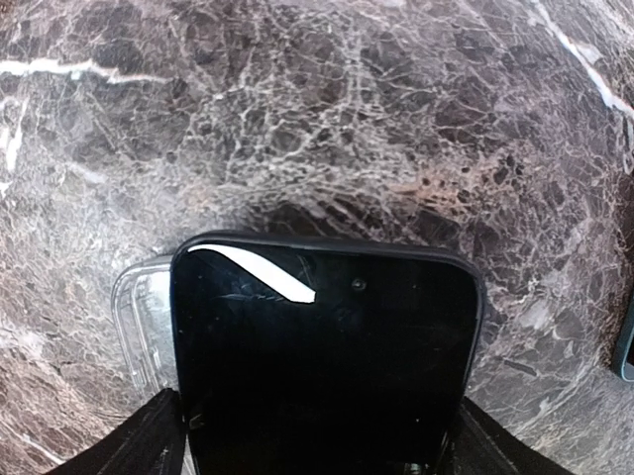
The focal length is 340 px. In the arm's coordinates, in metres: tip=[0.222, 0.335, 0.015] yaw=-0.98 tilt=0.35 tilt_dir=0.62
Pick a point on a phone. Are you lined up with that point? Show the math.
Phone: at (324, 350)
Where the gripper would land: (309, 410)
Gap right in the picture: about 0.004 m
Gap up in the picture: about 0.026 m
Picture right, in the arm's axes = (cos(yaw), sin(yaw)) = (cos(-0.98), sin(-0.98)) = (0.557, -0.830)
Picture up, in the arm's axes = (-sin(yaw), cos(yaw)) = (0.830, 0.557)
Move = gap right * picture right + gap up * picture up = 0.004 * (0.557, -0.830) + 0.026 * (0.830, 0.557) = (0.024, 0.011) m
New position = tip + move = (0.222, 0.335) + (0.024, 0.011) = (0.246, 0.346) m
Distance to move = sqrt(0.024^2 + 0.011^2) = 0.026 m
Lined up (within 0.02 m)? 0.026 >= 0.02, so no
